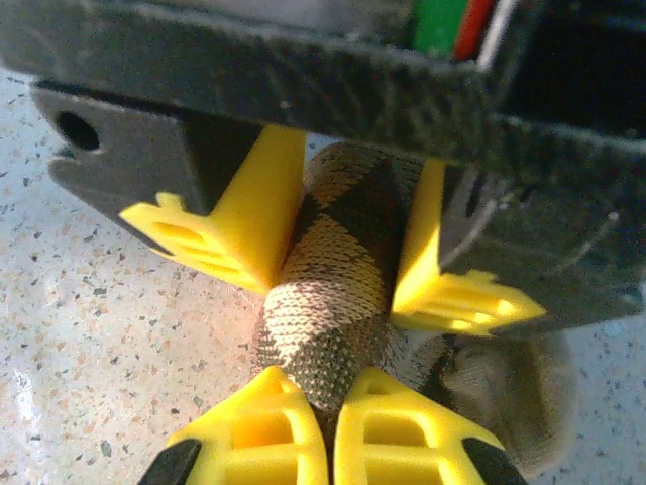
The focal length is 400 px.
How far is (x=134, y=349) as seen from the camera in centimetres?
12.3

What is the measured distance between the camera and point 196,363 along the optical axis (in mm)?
124

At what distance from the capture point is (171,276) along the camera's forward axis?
0.439 ft

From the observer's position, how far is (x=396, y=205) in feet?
0.328

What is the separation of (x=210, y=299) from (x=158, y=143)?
0.094 meters

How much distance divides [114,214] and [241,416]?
0.133 feet

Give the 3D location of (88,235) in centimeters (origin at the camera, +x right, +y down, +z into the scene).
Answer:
(-8.2, -0.4, 13.6)

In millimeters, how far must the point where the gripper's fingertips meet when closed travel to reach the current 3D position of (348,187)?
50

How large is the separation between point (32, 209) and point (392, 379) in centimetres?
13.5

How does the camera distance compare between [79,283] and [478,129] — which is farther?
[79,283]

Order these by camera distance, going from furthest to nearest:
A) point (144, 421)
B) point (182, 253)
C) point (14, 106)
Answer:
point (14, 106), point (144, 421), point (182, 253)

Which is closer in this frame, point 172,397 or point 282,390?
point 282,390

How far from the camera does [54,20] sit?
0.032 m

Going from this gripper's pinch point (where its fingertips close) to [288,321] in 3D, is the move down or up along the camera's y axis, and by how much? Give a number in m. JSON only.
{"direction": "up", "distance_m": 0.018}

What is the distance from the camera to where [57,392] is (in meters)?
0.116

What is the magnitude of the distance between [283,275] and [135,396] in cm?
6.5

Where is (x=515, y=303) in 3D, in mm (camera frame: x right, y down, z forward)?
(27, 8, 56)

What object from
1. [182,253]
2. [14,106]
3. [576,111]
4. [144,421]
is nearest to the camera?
[576,111]

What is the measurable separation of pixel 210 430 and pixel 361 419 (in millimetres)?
26

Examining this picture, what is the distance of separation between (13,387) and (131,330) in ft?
0.114

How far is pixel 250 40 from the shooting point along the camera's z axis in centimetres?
2.9

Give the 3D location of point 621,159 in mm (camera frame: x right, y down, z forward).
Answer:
(22, -6, 29)

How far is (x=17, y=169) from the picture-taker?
5.63 inches

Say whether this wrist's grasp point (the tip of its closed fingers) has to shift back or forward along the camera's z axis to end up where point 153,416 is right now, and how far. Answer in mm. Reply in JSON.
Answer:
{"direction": "forward", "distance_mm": 23}

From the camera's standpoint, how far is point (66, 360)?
119 millimetres

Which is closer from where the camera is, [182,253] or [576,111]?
[576,111]

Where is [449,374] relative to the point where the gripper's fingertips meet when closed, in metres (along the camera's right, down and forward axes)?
(0.037, 0.004, 0.028)
